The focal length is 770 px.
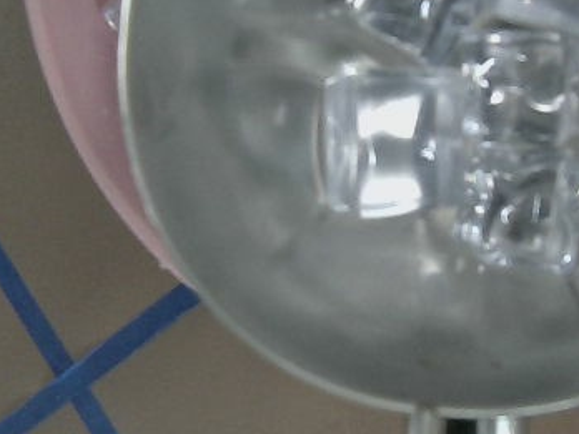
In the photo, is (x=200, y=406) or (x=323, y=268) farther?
(x=200, y=406)

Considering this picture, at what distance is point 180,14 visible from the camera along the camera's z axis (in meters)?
0.147

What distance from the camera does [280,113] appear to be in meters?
0.146

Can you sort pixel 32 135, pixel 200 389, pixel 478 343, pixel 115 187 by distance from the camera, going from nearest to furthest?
pixel 478 343 → pixel 115 187 → pixel 200 389 → pixel 32 135

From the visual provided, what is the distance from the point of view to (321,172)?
0.144 m

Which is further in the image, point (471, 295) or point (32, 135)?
point (32, 135)

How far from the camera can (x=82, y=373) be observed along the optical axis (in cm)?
29.1

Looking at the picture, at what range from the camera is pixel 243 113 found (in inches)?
5.75

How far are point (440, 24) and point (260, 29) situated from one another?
34mm

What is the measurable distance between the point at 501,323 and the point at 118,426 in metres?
0.195

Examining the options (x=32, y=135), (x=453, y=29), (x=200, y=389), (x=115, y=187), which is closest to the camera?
(x=453, y=29)

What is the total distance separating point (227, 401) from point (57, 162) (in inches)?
4.19

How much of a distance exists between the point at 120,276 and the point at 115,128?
0.334 ft

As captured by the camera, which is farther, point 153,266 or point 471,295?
point 153,266

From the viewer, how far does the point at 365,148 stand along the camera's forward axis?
0.468 ft

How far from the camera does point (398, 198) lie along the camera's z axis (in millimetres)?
141

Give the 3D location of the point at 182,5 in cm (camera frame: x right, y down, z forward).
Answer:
(-1.9, -3.9, 14.7)

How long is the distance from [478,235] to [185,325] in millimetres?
158

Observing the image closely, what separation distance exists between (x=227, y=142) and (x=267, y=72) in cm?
1.6

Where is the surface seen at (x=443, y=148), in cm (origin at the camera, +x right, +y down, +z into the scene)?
(2.9, -1.3, 14.2)

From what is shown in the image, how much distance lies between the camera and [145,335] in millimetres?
280

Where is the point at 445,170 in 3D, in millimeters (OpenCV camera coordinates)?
(29, -9, 141)

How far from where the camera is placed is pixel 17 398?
0.302 m
